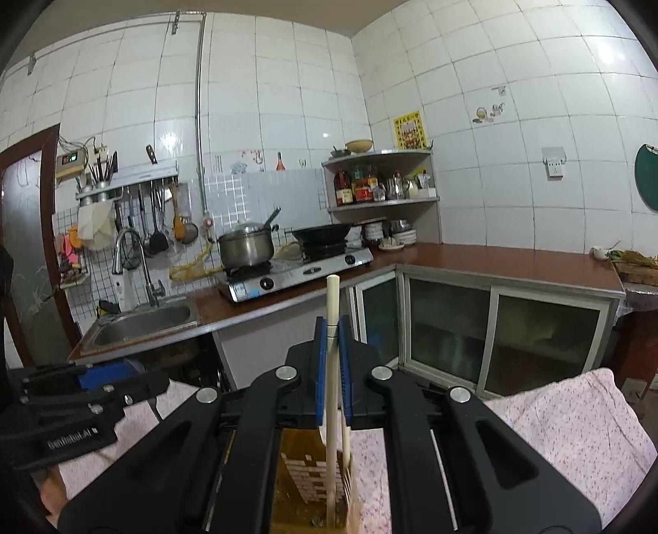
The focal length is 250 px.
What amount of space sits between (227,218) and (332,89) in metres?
1.273

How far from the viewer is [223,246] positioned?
1017mm

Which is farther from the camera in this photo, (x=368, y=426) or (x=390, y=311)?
(x=390, y=311)

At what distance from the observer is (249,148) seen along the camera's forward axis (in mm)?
1349

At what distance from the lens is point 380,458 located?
0.830 ft

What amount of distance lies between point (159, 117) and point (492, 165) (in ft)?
6.301

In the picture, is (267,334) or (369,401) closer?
(369,401)

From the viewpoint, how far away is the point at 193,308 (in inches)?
36.60

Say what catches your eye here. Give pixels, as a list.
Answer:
- basket [316,481]
- pale chopstick [331,370]

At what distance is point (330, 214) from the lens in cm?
173.0

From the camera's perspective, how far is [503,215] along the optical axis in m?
1.205

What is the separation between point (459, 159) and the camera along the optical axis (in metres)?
1.347

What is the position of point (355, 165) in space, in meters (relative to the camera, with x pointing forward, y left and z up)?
(1.640, -0.181, 0.655)

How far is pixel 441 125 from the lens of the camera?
1.373m

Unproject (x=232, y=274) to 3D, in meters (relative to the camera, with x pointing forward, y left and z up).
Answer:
(1.057, 0.423, -0.053)

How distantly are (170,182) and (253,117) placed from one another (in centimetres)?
65.3

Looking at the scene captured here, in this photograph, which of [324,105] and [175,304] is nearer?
[175,304]

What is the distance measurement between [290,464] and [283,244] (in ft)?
4.582
